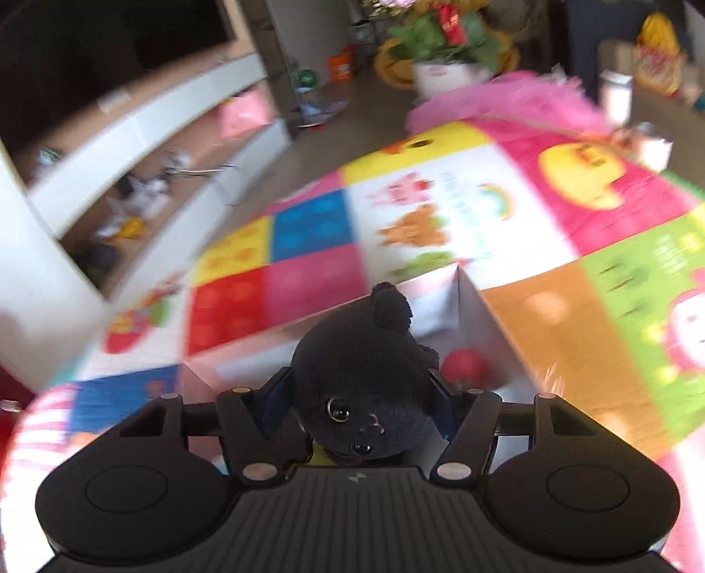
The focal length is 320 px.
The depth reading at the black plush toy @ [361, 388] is 12.4 centimetres.
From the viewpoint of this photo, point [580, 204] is 27.6 centimetres away.
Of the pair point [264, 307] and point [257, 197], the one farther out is point [257, 197].
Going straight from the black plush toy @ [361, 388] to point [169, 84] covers 190.0 centimetres.
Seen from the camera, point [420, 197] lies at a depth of 34.4 centimetres.
